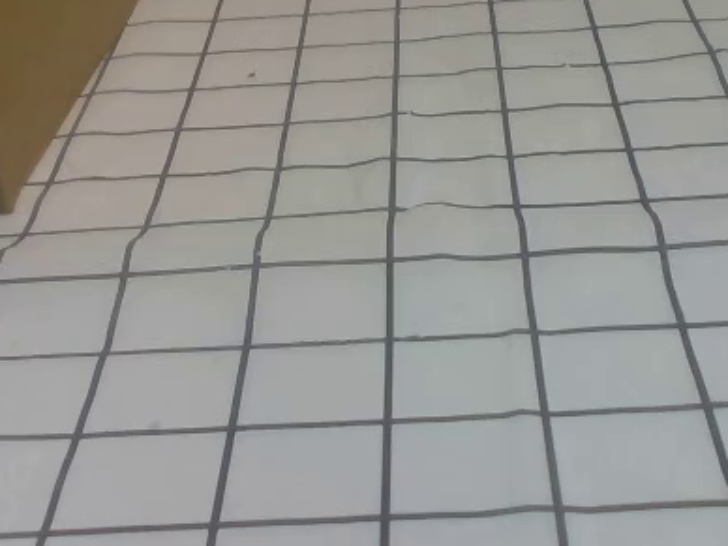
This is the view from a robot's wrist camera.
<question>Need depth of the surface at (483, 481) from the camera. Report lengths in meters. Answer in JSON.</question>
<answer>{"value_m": 0.31}</answer>
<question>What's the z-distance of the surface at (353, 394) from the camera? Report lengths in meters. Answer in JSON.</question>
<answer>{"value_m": 0.35}</answer>
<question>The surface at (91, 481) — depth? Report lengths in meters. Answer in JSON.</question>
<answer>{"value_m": 0.33}</answer>
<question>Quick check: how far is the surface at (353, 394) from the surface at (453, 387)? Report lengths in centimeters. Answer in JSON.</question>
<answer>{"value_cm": 3}</answer>
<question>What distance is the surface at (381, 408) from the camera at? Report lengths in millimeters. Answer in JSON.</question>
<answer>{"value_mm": 345}</answer>
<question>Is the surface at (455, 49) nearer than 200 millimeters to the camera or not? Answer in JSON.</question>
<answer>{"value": false}</answer>
